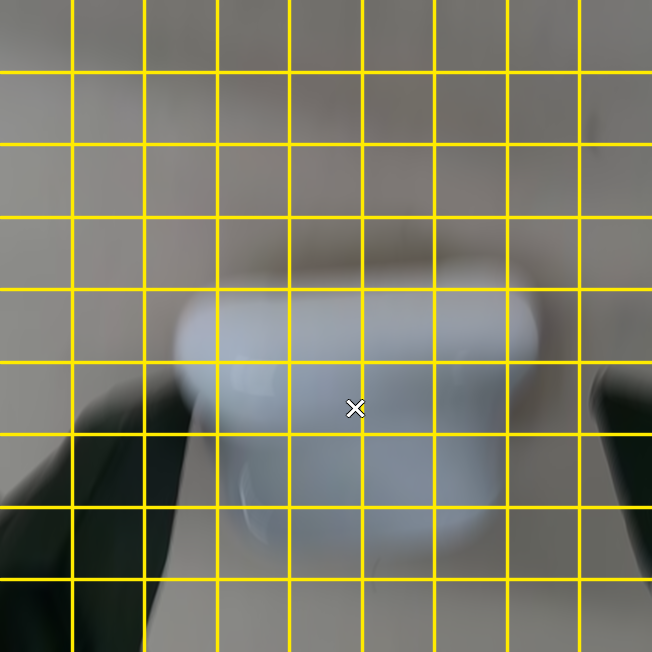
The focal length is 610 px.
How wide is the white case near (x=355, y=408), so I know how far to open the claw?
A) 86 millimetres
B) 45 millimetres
B
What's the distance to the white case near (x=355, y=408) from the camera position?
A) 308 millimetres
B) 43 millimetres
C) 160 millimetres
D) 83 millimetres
D
